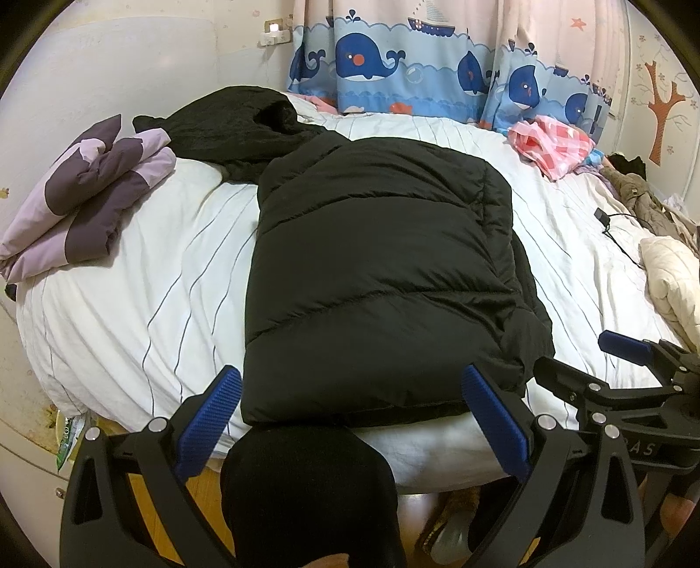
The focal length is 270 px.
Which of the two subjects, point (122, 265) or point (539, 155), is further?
point (539, 155)

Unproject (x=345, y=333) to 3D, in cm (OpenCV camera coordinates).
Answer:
(-0.2, 2.5, 16.1)

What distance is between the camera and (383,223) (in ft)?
0.657

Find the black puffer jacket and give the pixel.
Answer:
[376,271]

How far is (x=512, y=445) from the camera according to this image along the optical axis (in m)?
0.063

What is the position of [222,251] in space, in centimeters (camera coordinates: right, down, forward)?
(-19.6, -6.2, 38.0)

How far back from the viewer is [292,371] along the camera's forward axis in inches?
6.36

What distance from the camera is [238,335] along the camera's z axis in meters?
0.276

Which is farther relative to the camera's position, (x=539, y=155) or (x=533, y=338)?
(x=539, y=155)

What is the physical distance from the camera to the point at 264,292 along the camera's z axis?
0.668 feet

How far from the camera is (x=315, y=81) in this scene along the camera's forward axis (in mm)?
958

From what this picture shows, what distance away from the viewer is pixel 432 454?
19.5cm

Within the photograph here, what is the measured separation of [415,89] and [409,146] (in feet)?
3.104

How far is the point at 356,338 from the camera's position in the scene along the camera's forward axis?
15.8cm

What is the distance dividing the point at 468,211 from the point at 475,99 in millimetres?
1108

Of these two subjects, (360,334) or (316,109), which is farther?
(316,109)

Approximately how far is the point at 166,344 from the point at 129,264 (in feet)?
0.479

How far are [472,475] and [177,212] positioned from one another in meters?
0.568
